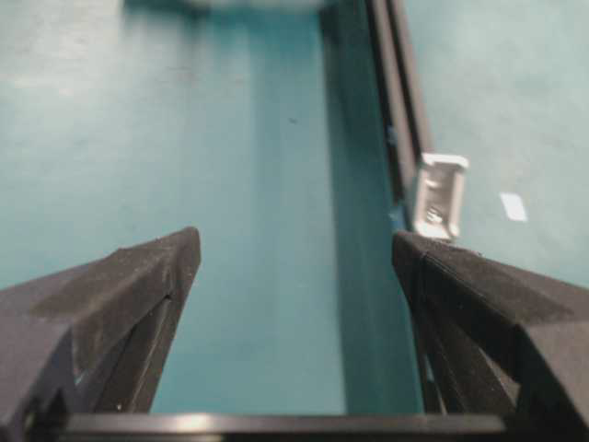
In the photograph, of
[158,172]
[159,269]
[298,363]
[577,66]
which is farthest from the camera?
[577,66]

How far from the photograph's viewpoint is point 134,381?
0.412 feet

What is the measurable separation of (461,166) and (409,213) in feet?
0.102

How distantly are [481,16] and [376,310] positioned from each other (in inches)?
11.09

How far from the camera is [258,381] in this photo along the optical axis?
24.9cm

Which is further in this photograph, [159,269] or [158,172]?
[158,172]

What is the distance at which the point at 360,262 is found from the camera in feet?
0.961

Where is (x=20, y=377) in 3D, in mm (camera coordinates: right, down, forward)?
(-39, 24, 87)

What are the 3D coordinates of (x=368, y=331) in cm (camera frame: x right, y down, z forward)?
(3.9, 5.3, 27.0)

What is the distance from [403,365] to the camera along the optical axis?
0.861 ft

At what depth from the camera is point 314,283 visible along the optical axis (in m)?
0.282

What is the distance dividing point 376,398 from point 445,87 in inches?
8.80

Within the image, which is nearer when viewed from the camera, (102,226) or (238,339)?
(238,339)

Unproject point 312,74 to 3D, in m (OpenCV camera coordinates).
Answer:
(0.018, -0.092, 0.375)

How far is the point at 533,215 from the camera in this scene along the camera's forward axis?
33.0cm

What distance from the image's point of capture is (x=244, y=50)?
0.379 m

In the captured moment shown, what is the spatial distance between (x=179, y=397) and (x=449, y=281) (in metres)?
0.155

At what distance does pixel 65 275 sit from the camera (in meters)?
0.126

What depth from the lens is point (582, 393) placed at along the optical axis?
3.45 inches

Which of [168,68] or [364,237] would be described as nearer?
[364,237]

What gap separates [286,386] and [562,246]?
0.578 feet

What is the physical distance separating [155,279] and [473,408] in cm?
7.4

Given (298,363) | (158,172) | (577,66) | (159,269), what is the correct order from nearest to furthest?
(159,269)
(298,363)
(158,172)
(577,66)
